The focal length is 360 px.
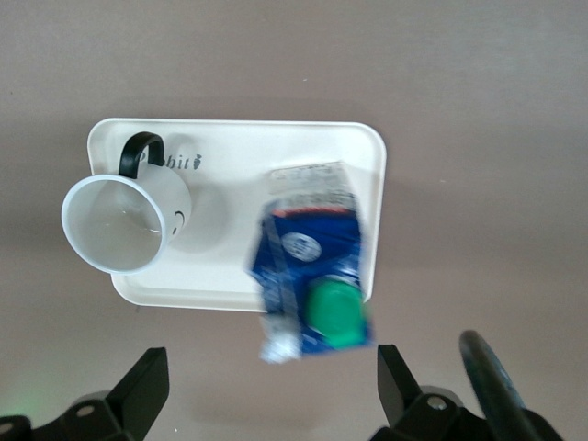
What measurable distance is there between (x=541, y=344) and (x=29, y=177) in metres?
0.634

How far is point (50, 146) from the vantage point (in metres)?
0.379

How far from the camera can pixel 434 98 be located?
13.51 inches

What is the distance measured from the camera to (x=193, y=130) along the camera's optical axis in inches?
14.22

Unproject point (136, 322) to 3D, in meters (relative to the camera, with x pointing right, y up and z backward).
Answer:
(-0.205, -0.130, -0.454)

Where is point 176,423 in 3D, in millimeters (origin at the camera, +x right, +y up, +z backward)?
(-174, -294, -515)

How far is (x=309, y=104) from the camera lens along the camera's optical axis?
35.1cm

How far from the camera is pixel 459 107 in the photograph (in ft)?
1.131

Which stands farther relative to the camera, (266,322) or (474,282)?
(474,282)

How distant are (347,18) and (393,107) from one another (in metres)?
0.092

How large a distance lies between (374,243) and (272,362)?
0.213 meters

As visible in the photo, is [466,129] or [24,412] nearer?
[466,129]

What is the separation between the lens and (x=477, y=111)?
345 millimetres

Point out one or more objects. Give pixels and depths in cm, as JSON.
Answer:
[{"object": "milk", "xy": [310, 272], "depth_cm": 23.0}]

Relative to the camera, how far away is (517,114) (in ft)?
1.129

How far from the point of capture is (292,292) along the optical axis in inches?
9.01

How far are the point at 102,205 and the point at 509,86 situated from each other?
1.349 ft

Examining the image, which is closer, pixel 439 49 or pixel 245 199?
pixel 439 49
